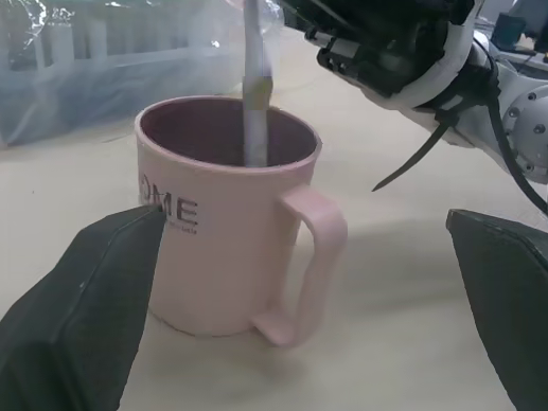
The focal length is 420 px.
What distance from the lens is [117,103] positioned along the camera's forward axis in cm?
34.9

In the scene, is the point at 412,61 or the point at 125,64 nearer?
the point at 412,61

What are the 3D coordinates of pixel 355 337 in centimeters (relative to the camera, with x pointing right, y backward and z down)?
(4.0, -20.4, 6.4)

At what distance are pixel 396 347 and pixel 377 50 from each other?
143mm

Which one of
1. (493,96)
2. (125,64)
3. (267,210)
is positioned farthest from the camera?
(125,64)

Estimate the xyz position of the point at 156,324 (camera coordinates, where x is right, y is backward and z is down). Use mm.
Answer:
(-55, -197, 56)

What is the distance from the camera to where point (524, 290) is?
71 millimetres

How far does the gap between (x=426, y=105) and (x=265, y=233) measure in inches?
4.74

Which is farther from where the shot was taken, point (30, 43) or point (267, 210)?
point (30, 43)

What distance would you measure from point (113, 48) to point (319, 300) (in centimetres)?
27.6

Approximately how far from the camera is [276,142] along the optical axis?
0.203 m

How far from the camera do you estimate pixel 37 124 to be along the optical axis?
0.320 metres

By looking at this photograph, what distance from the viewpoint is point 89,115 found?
0.340 meters

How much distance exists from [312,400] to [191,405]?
0.161ft

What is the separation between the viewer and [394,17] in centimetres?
18.2

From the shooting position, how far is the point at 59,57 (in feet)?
1.017

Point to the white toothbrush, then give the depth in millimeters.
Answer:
[255, 77], 168 millimeters

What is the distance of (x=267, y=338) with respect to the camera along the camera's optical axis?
19.4cm
